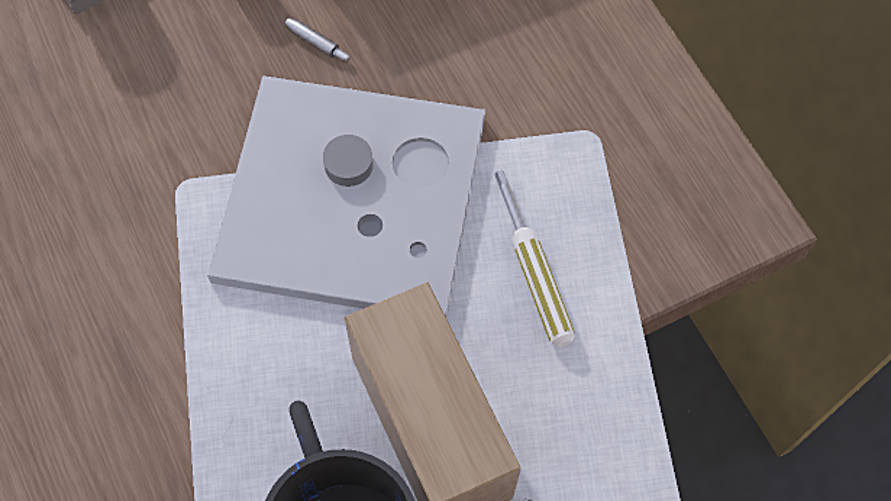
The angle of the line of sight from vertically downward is 25°.
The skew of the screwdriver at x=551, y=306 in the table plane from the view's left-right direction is 72°.
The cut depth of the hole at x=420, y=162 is 0.4 cm.
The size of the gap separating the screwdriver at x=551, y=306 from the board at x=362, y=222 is 1.3 cm.
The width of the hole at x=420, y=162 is 3.5 cm.
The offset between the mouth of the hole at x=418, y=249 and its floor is 0.4 cm.
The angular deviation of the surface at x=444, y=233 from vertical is 90°.
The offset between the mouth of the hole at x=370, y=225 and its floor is 0.9 cm.
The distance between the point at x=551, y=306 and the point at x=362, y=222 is 12.6 cm.
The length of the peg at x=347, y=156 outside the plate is 1.1 cm.
